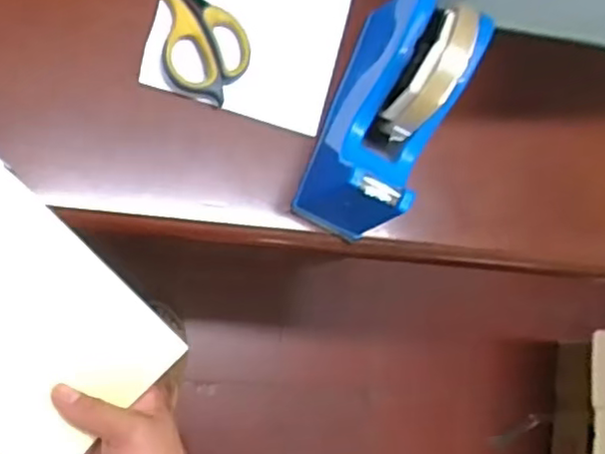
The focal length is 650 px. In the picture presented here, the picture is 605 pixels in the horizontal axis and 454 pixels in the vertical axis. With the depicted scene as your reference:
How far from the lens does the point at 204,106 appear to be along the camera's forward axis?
495 mm

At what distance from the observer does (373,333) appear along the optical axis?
140.9 centimetres

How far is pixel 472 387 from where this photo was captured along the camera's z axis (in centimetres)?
148.2

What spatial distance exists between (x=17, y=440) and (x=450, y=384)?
1.239m

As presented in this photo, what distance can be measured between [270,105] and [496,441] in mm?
1168

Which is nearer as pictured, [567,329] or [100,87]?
[100,87]

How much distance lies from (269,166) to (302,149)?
30mm

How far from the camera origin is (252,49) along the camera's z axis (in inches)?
20.18

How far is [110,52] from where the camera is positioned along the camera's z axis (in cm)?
48.0

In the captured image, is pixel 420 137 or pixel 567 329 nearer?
pixel 420 137

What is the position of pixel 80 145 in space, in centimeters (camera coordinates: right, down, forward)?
(-16.1, -6.0, 46.0)

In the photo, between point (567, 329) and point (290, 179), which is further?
point (567, 329)

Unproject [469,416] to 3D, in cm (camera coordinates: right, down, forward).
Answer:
(35.5, 41.7, 146.2)

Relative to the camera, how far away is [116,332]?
1.324ft

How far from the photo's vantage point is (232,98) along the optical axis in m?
0.498

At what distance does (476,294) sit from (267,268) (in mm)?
516

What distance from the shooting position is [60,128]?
45.8cm

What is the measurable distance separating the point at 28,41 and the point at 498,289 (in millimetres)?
1270

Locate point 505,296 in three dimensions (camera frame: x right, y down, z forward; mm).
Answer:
(434, 162, 1535)

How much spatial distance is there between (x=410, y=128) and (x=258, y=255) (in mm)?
847

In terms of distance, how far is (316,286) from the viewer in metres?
1.302
